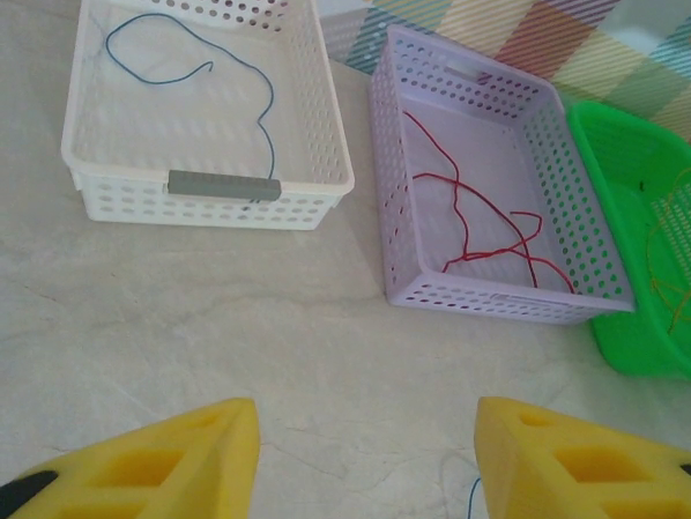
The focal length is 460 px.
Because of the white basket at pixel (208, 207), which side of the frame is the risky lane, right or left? left
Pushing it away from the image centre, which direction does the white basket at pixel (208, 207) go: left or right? left
